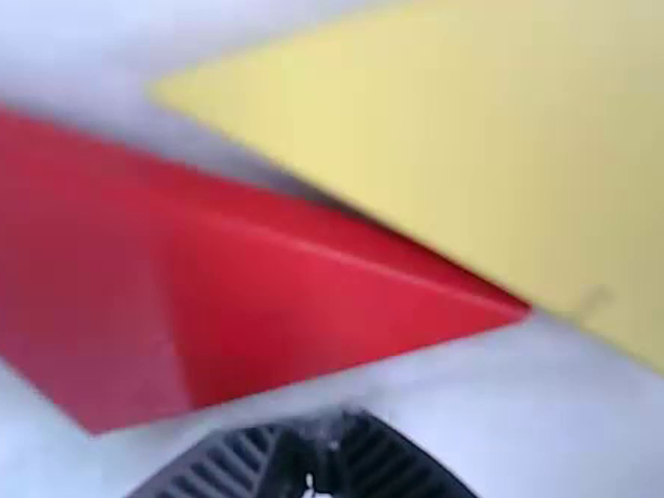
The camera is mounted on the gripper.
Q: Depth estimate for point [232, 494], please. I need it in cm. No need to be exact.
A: 10
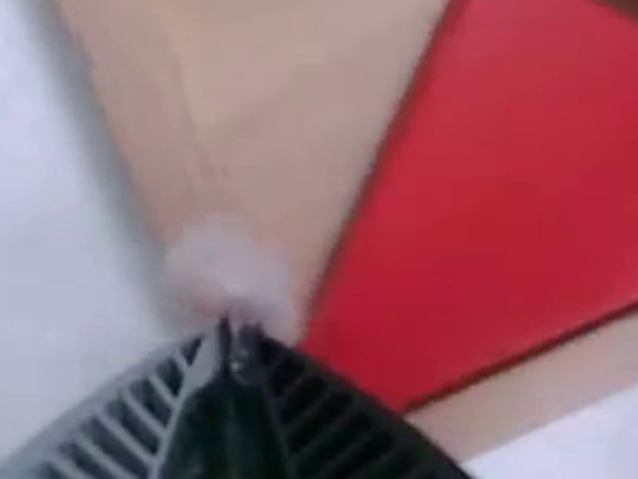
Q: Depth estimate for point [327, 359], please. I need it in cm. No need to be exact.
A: 14
